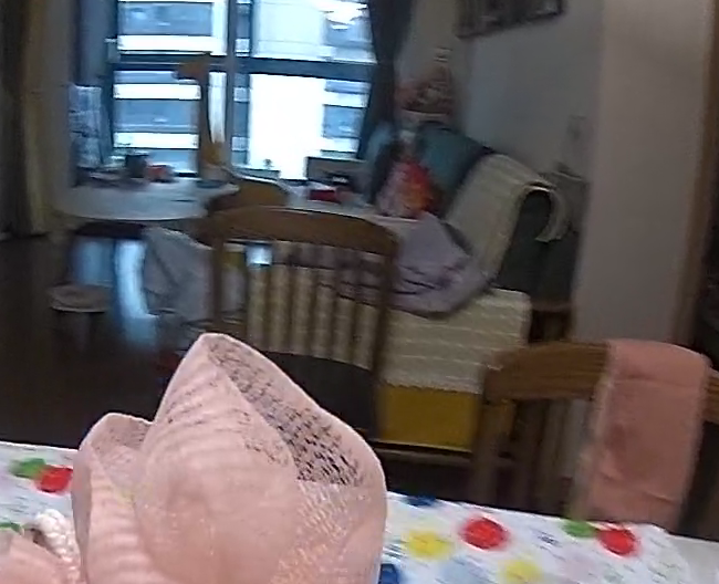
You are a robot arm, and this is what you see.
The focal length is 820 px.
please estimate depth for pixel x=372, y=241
Its depth is about 73 in.
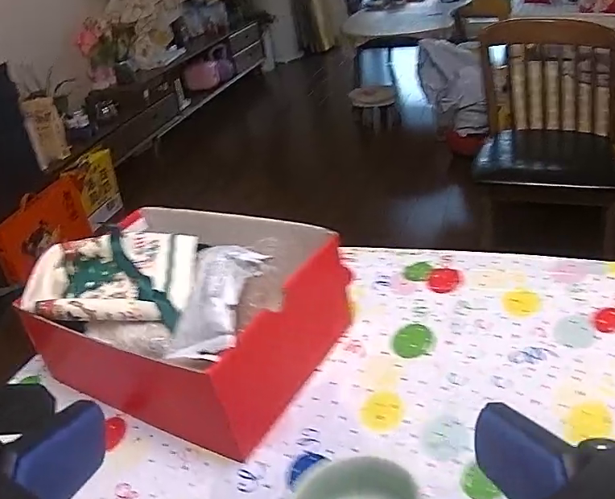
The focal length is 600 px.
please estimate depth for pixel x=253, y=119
Its depth is about 138 in.
